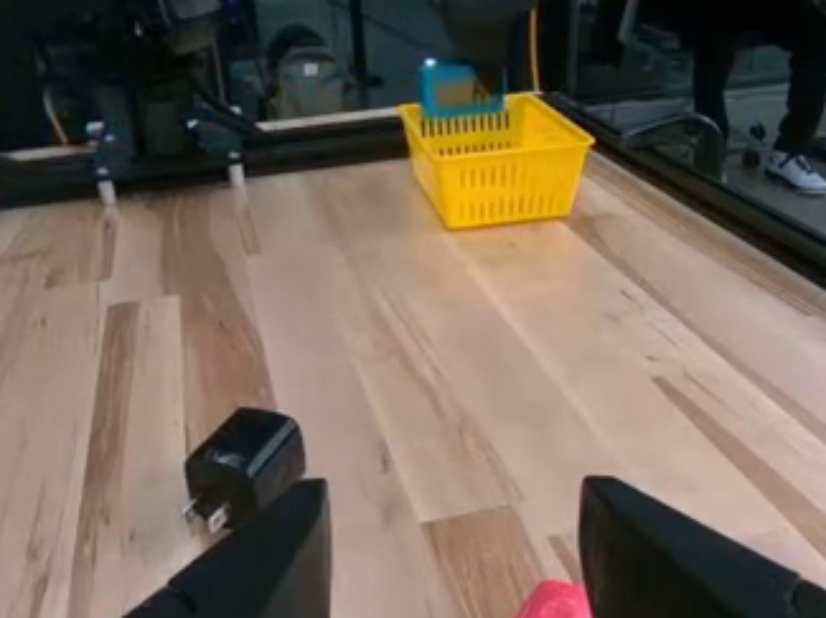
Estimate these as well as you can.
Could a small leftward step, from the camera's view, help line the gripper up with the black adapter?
yes
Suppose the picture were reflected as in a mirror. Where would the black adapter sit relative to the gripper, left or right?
right
